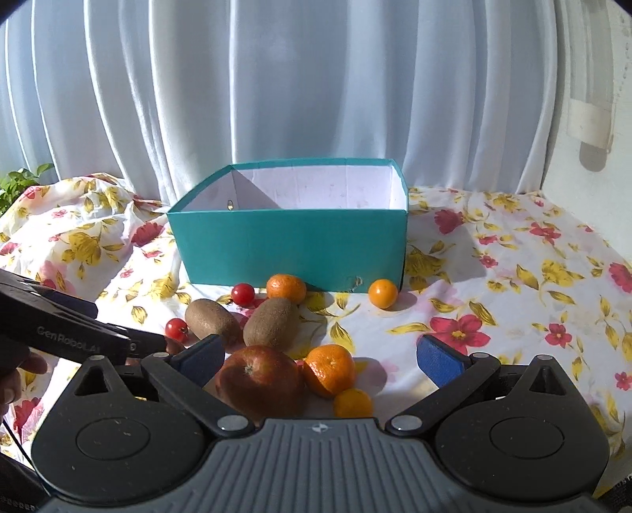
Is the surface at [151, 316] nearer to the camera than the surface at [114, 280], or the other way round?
the surface at [151, 316]

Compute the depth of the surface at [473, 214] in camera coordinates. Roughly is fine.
50 cm

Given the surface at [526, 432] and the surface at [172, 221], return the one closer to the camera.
the surface at [526, 432]

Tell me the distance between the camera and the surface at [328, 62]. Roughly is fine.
45 cm

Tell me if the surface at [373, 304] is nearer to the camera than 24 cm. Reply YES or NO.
NO

